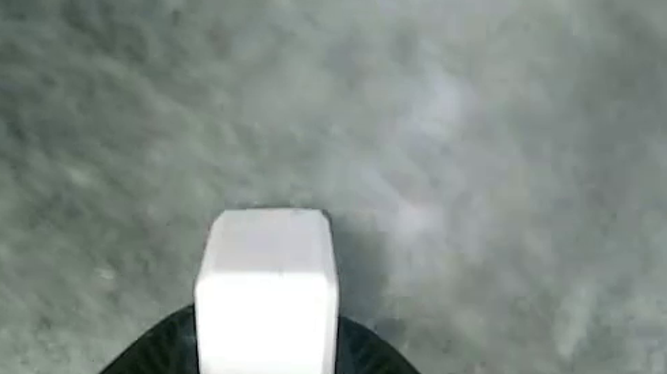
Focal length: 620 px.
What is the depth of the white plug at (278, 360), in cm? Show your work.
True size ≈ 2.3 cm
Opposite edges: (199, 360), (334, 360)
Size in pixels = 334 − 199 = 135 px
Depth = focal length × true size / size in pixels = 620 × 2.3 / 135 = 10.6 cm
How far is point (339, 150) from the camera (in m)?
0.110
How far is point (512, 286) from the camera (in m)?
0.121
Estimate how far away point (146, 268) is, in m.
0.124
